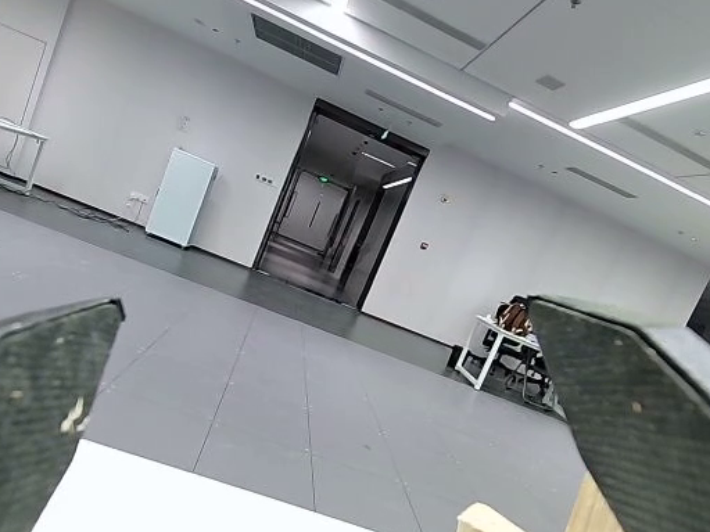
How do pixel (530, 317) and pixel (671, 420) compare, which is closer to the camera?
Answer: pixel (671, 420)
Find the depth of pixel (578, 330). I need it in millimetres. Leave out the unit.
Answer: 75
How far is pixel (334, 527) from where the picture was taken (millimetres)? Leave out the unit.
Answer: 429
